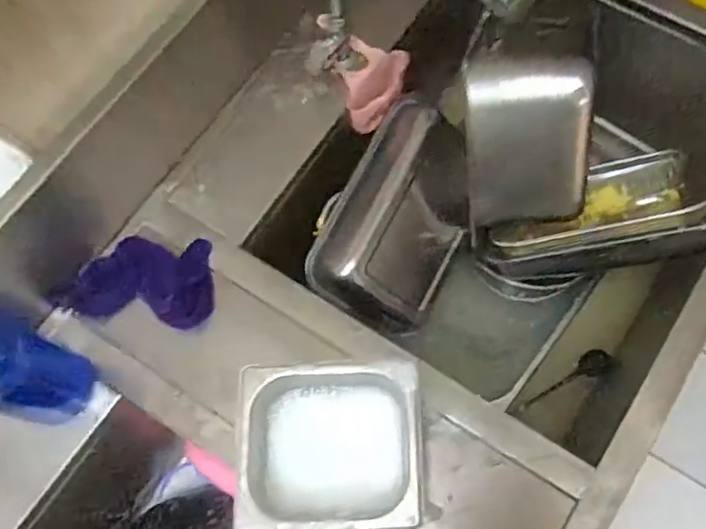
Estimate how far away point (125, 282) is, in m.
0.691
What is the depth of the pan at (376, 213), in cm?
80.5
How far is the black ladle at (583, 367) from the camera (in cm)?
92.5
